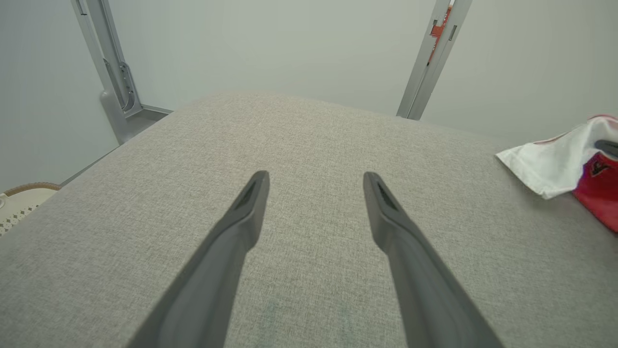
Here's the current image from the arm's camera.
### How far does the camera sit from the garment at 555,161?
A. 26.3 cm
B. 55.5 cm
A.

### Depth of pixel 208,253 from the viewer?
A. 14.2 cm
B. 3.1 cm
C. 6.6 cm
C.

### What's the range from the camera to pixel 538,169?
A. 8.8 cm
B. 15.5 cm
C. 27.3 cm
C.

